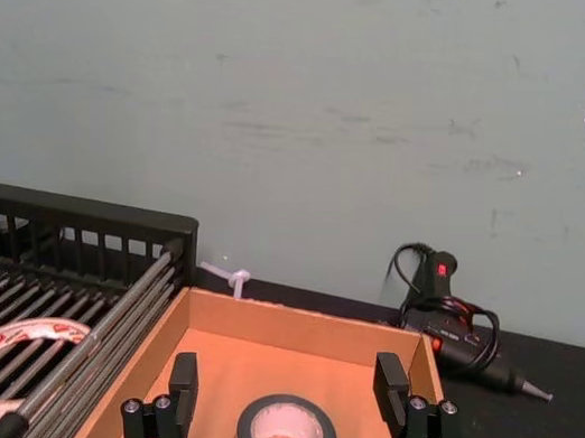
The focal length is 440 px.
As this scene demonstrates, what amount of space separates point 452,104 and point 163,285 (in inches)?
11.17

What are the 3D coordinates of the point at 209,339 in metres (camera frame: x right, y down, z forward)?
(-0.070, 0.101, 0.363)

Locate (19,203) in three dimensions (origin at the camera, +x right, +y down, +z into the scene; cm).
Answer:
(-23.8, -1.4, 37.2)

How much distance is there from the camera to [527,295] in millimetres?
433

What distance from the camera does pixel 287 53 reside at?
396mm

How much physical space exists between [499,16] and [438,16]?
1.80 inches

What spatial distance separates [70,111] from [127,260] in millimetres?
192

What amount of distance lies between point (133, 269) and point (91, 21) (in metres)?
0.243

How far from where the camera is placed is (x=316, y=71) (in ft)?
1.301

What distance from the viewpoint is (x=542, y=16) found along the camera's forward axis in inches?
13.96

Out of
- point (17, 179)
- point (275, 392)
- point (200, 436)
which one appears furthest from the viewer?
point (17, 179)

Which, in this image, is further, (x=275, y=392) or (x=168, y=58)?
(x=168, y=58)

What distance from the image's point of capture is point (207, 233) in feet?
1.553

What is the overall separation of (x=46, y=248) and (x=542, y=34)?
48.8cm

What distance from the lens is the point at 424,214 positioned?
42.4cm

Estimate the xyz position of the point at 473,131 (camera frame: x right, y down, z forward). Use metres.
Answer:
(0.157, -0.076, 0.392)

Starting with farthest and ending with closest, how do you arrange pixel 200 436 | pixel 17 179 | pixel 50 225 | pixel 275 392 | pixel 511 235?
pixel 17 179 > pixel 511 235 > pixel 50 225 > pixel 275 392 > pixel 200 436

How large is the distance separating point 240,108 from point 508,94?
23.3cm

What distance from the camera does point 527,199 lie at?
40.3 centimetres

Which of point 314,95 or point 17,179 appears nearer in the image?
point 314,95

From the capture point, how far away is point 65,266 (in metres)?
0.414

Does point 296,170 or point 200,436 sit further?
point 296,170

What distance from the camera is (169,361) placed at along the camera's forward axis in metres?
0.334
